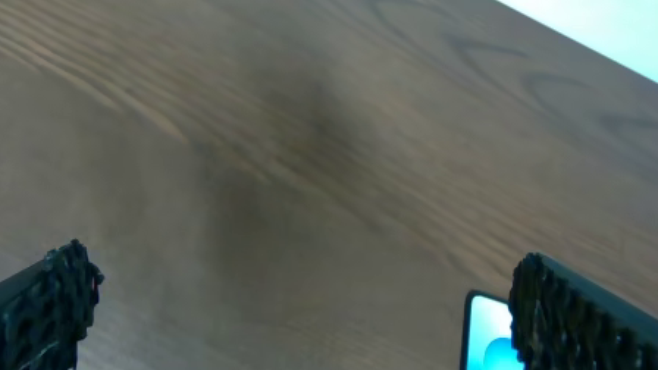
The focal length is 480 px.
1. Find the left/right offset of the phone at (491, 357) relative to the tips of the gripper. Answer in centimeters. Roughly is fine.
right by 15 cm
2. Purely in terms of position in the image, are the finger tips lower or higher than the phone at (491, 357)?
higher
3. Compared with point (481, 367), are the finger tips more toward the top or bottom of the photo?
top
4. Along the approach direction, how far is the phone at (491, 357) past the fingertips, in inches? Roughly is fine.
approx. 7 in
